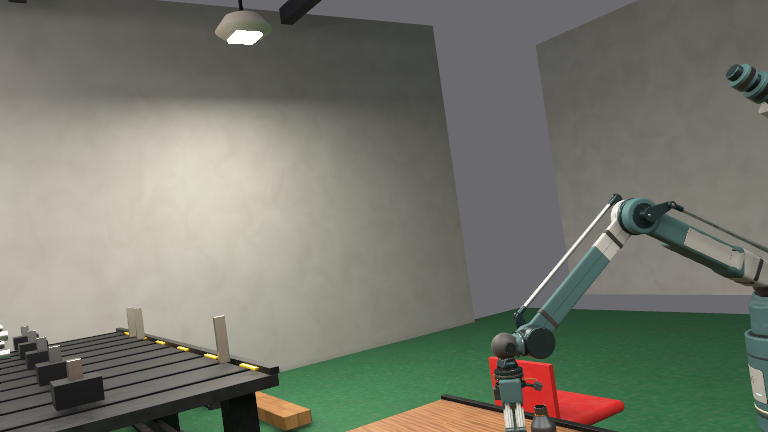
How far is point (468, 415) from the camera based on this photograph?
2567 mm

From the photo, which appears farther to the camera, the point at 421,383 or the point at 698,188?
the point at 698,188

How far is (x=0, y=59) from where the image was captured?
6360mm

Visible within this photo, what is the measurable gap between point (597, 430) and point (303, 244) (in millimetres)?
6152

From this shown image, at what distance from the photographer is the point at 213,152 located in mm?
7490

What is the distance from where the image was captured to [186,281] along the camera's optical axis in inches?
281.91

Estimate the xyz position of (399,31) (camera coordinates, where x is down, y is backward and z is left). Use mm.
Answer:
(-2741, -9237, -230)

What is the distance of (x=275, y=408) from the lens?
5.447 meters

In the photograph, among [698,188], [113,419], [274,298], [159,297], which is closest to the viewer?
[113,419]

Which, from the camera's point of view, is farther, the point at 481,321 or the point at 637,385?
the point at 481,321

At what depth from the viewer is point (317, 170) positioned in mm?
8244

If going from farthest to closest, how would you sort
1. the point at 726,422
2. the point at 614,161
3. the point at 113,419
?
the point at 614,161, the point at 726,422, the point at 113,419

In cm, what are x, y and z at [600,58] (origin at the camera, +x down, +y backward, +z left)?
(-255.3, -1007.9, -350.9)

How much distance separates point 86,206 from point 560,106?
7.740m

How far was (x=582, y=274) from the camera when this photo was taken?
2039 millimetres

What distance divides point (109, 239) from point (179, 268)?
2.681 feet

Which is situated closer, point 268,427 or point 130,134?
point 268,427

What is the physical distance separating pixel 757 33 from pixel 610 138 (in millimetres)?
2565

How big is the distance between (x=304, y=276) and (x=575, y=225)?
17.164 feet

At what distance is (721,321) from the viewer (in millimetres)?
7076

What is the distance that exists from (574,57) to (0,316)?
9.024 m

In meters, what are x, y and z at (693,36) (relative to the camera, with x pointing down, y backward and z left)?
(-2.538, -8.794, -4.377)

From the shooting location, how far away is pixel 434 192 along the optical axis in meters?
9.292
